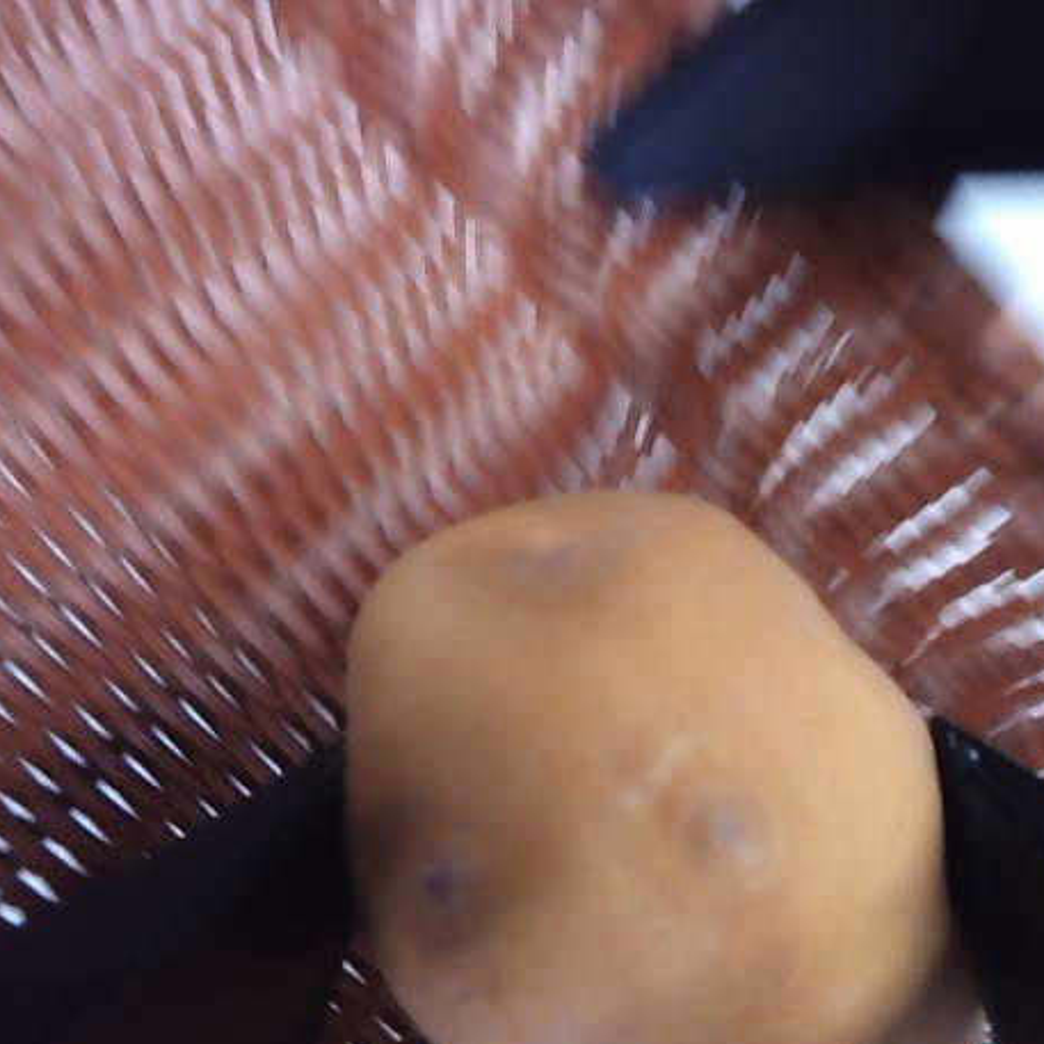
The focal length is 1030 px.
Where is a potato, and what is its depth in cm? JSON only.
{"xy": [643, 798], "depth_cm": 9.1}
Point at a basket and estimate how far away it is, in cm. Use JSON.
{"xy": [282, 295], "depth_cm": 19.9}
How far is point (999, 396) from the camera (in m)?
0.188
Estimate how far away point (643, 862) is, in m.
0.089
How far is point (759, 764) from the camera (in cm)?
9.4
